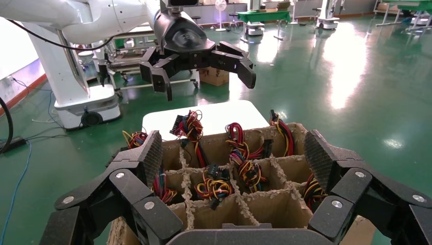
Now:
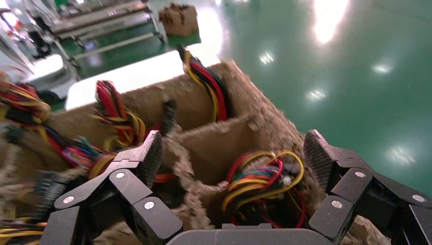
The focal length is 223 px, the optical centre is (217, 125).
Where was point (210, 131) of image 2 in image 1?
[291, 158]
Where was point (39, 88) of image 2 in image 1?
[90, 109]
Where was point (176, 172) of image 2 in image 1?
[278, 174]
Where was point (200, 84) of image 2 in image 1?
[281, 133]
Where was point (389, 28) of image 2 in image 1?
[398, 108]
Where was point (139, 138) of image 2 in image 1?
[247, 156]
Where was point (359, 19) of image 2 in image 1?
[371, 96]
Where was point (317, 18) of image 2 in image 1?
[333, 89]
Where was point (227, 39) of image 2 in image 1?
[254, 94]
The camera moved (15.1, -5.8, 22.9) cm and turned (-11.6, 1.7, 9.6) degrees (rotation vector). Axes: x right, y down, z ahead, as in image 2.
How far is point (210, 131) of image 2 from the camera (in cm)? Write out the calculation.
Match in image 1: (291, 158)
Lens distortion: small
With the camera's turn undone = (291, 158) rotated by (11.6, -1.7, -9.6) degrees = (284, 101)
Shift in x = 284 - 210 = 74 px
Pixels from centre = 284 - 217 = 67 px
Depth = (focal length * move right - pixels from centre * move ahead) / shift = (223 * 15.1 - 67 * 22.9) / 74 = (3367.3 - 1534.3) / 74 = 1833 / 74 = 24.8 cm
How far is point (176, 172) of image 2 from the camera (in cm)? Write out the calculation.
Match in image 1: (278, 174)
Lens distortion: small
With the camera's turn undone = (278, 174) rotated by (11.6, -1.7, -9.6) degrees = (273, 118)
Shift in x = 273 - 176 = 97 px
Pixels from centre = 273 - 217 = 56 px
Depth = (focal length * move right - pixels from centre * move ahead) / shift = (223 * 15.1 - 56 * 22.9) / 97 = (3367.3 - 1282.4) / 97 = 2084.9 / 97 = 21.5 cm
